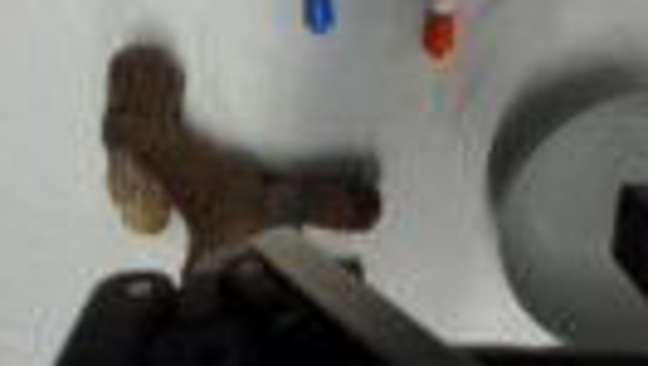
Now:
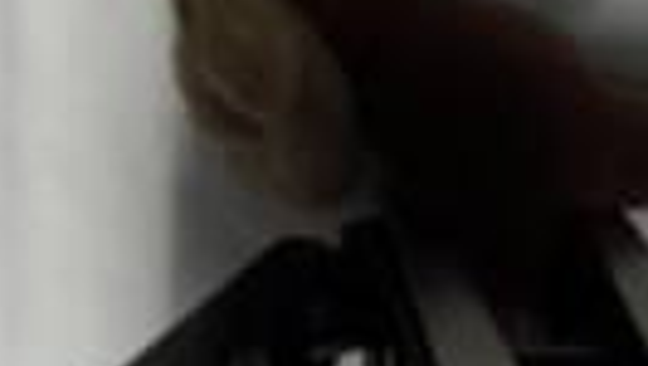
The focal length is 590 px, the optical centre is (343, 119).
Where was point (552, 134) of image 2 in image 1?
[205, 221]
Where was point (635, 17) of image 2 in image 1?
[278, 164]
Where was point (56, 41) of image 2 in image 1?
[52, 170]
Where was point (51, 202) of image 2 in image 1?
[52, 230]
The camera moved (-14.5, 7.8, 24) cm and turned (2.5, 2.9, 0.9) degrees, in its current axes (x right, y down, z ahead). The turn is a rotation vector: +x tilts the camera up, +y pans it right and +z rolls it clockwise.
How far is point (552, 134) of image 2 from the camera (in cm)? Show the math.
Match in image 1: (205, 221)
Lens distortion: small
With the camera's turn undone = (205, 221) rotated by (-2.5, -2.9, -0.9) degrees = (174, 252)
Shift in x = 174 - 552 = -378 px
Pixels from centre = 174 - 343 = -169 px
Depth = (focal length * move right - pixels from centre * move ahead) / shift = (590 * (-14.5) - (-169) * 24) / (-378) = (-8555 - (-4056)) / (-378) = -4499 / (-378) = 11.9 cm
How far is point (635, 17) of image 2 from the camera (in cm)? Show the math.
Match in image 1: (278, 164)
Lens distortion: small
With the camera's turn undone = (278, 164) rotated by (-2.5, -2.9, -0.9) degrees = (248, 192)
Shift in x = 248 - 635 = -387 px
Pixels from centre = 248 - 343 = -95 px
Depth = (focal length * move right - pixels from centre * move ahead) / shift = (590 * (-14.5) - (-95) * 24) / (-387) = (-8555 - (-2280)) / (-387) = -6275 / (-387) = 16.2 cm
